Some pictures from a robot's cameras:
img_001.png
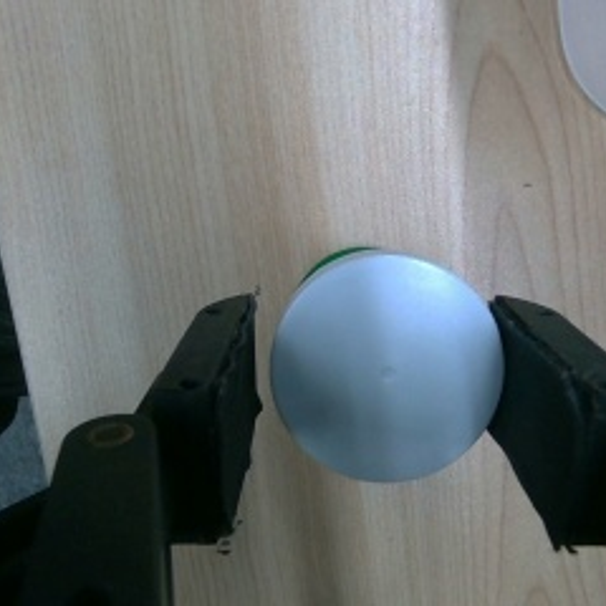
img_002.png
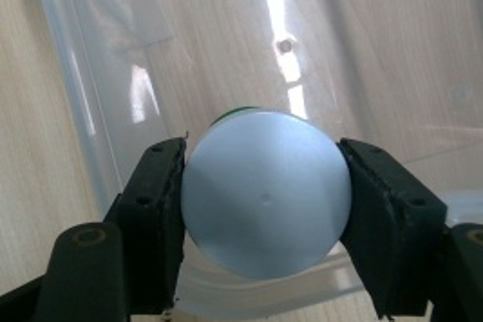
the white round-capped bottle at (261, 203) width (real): 39mm
